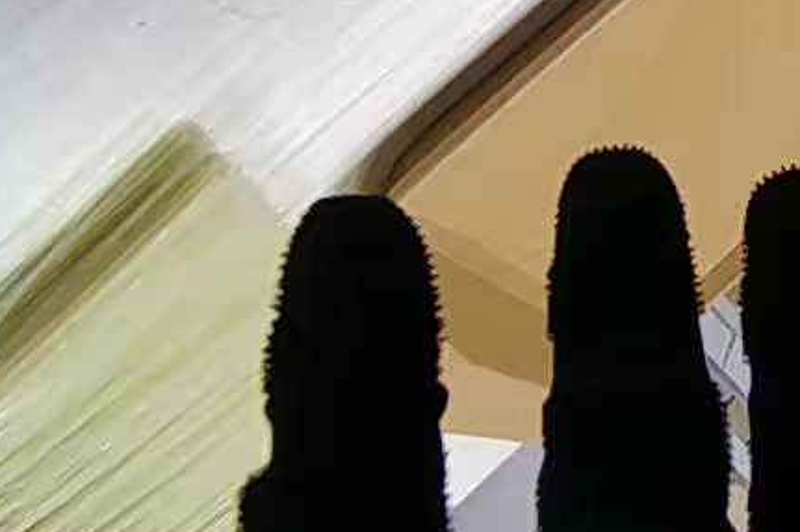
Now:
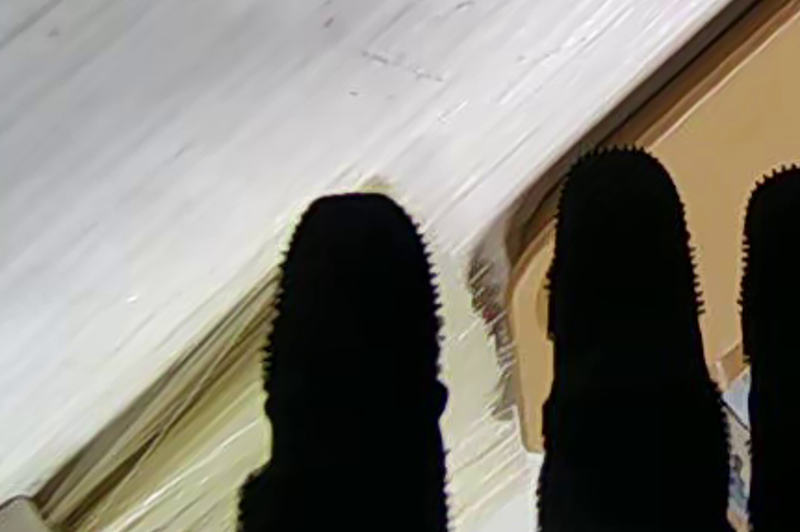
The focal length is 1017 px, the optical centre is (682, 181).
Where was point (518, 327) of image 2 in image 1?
hidden
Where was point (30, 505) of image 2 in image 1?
out of view
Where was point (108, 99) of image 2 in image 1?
out of view
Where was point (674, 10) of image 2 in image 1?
out of view
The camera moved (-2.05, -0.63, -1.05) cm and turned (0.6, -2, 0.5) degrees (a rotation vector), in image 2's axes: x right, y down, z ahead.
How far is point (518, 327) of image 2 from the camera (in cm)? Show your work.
Same point in image 1: hidden, so can't triangulate
Depth ≈ 23.2 cm
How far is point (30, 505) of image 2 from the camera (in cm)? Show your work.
Same point in image 1: out of view, so can't triangulate
Depth ≈ 16.3 cm
